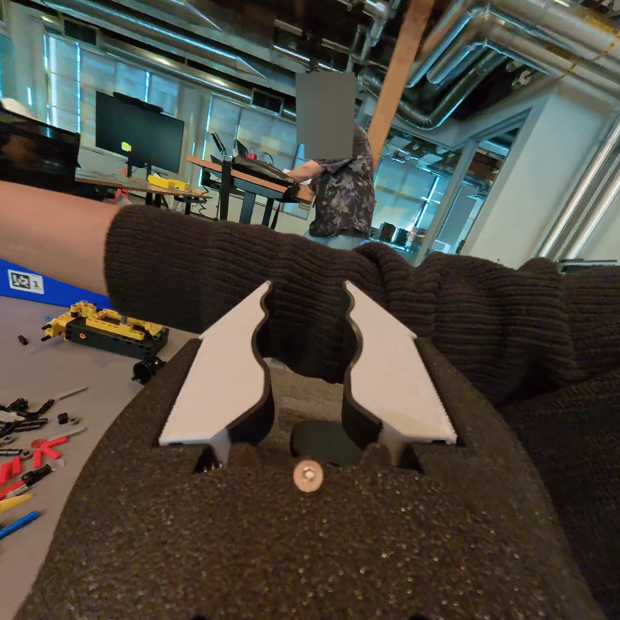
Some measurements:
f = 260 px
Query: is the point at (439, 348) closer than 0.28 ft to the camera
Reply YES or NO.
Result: NO.
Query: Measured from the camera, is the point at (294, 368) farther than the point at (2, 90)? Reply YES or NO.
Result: NO.
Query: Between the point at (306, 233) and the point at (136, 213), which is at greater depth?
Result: My answer is the point at (306, 233).
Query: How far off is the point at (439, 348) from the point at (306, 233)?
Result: Somewhere around 6.3 ft.
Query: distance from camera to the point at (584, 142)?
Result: I'd estimate 7.3 ft.
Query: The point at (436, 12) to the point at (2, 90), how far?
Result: 24.1 ft or so.
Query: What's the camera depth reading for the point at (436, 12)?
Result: Roughly 7.6 ft.
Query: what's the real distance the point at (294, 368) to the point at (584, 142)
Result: Roughly 11.3 ft.
